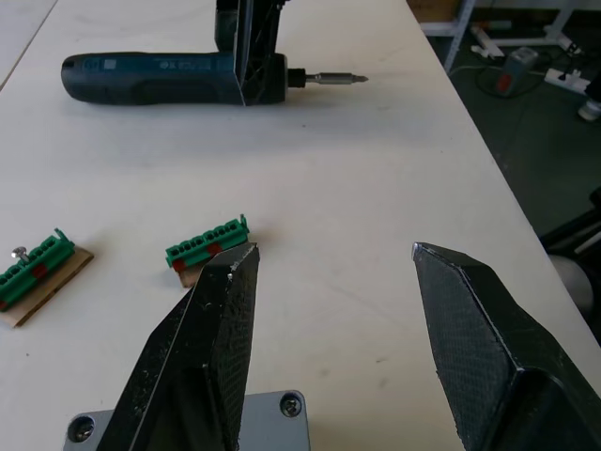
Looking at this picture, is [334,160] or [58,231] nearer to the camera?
[58,231]

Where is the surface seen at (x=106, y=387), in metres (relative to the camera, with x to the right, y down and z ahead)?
(-0.093, 0.078, 0.175)

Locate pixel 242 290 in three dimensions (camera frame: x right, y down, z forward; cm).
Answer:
(-1.3, 1.4, 8.1)

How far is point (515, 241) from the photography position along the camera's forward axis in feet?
0.770

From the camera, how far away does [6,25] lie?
36.1cm

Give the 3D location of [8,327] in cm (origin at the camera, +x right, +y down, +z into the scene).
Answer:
(-15.2, 5.3, 18.9)

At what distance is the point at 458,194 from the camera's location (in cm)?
25.6

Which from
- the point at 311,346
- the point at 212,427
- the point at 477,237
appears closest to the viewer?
the point at 212,427

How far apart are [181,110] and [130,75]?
0.043m

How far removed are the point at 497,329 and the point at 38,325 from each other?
0.709 feet

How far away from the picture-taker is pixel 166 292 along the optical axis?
0.204 m

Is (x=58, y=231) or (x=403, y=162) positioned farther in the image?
(x=403, y=162)

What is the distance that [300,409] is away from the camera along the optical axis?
4.80 inches

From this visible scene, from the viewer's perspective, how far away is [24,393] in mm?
172

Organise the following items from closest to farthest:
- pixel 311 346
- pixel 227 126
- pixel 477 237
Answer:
1. pixel 311 346
2. pixel 477 237
3. pixel 227 126

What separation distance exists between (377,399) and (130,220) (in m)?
0.177

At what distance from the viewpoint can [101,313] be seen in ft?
0.643

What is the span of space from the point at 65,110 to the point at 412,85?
29.2 cm

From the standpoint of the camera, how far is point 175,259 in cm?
19.8

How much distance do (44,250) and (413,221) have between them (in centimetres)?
21.9

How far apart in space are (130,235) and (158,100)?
4.78 inches

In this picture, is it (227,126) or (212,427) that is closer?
(212,427)

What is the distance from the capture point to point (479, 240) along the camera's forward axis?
0.234 meters
